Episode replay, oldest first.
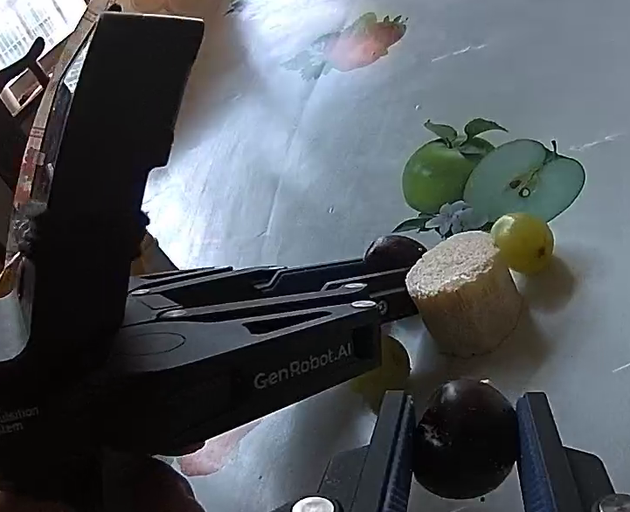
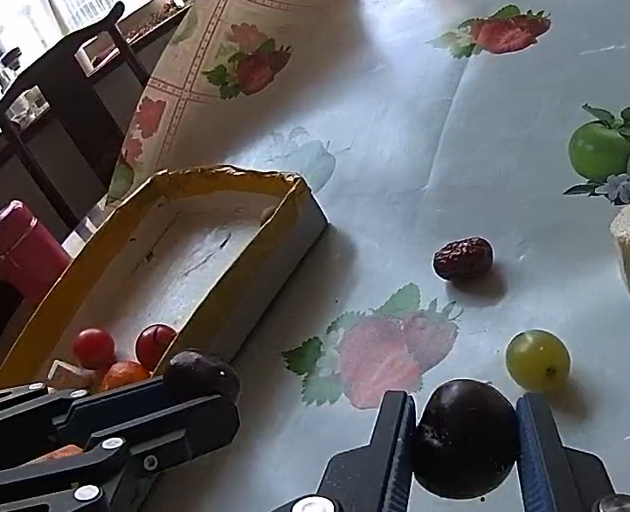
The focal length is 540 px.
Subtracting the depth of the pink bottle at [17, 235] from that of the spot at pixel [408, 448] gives -0.400 m.
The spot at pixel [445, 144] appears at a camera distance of 0.325 m.
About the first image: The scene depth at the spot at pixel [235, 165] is 0.360 m.
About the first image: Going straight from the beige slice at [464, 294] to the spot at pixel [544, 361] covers 0.036 m.
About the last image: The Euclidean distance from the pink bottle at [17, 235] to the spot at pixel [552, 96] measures 0.507 m.
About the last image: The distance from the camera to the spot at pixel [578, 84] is 0.300 m.
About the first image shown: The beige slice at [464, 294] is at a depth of 0.175 m.
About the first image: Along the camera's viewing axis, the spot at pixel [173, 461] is 0.237 m out.
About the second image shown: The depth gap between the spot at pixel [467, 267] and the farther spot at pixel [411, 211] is 0.058 m.
